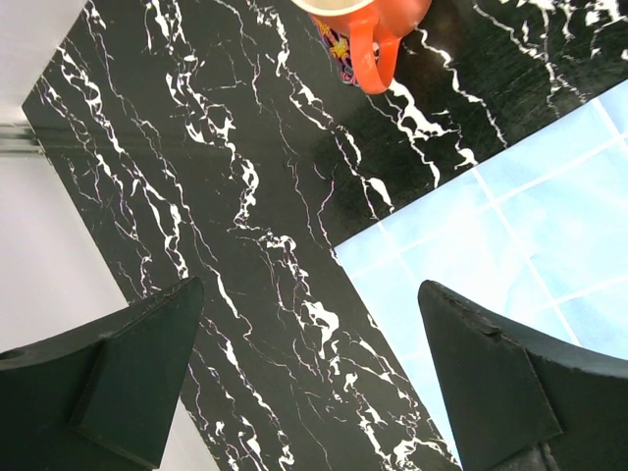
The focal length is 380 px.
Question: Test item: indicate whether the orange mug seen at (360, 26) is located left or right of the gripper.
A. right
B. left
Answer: A

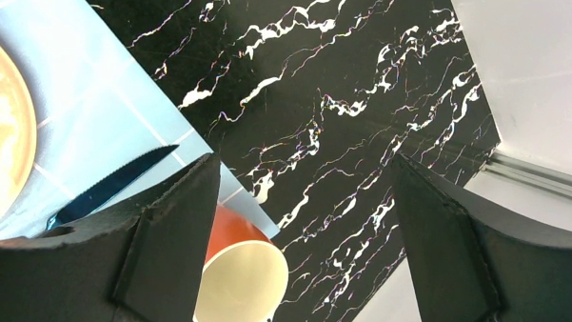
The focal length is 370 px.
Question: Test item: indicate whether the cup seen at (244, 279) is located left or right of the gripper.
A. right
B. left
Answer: B

